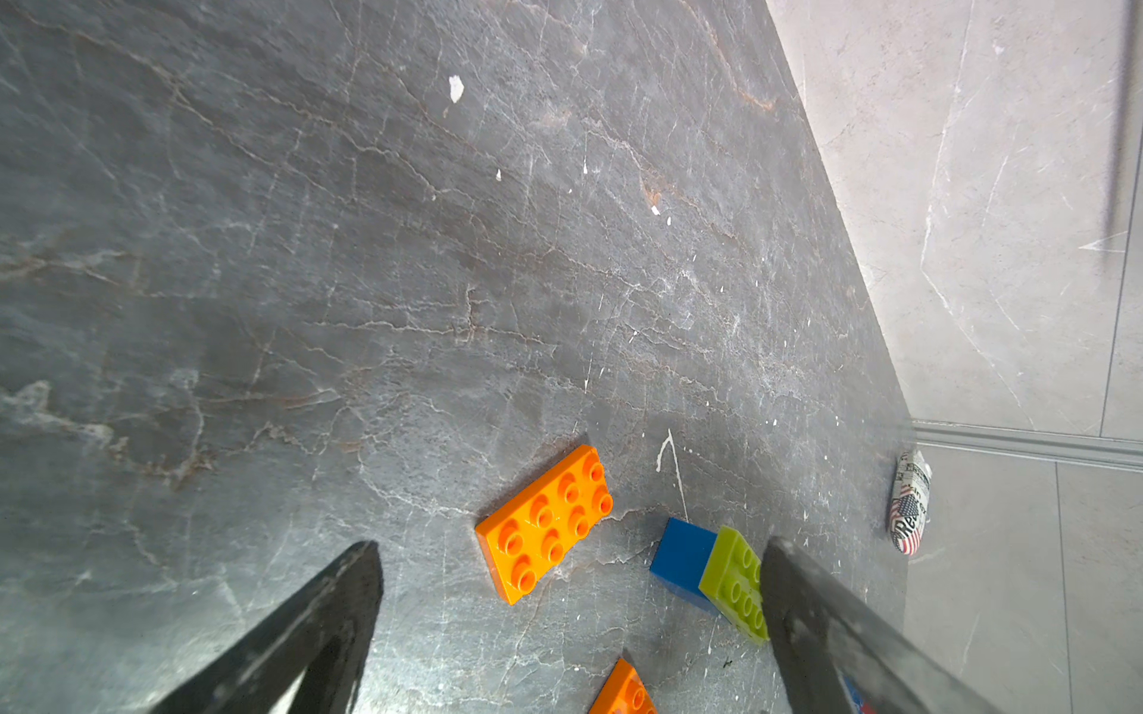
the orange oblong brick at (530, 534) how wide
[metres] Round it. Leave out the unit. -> 0.03
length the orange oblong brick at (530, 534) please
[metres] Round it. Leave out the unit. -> 0.06
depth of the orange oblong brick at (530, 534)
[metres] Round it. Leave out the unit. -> 0.16
